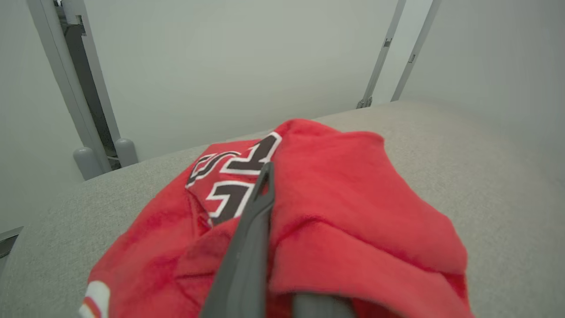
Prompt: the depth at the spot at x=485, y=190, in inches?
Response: Roughly 12.0 inches.

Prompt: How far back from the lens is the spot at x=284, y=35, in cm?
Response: The depth is 60.8 centimetres.

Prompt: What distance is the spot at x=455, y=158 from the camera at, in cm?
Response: Close to 36.4 centimetres.

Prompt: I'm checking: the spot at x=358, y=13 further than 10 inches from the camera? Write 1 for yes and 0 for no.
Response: 1

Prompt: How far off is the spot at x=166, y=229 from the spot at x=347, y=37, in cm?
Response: About 85.0 centimetres.

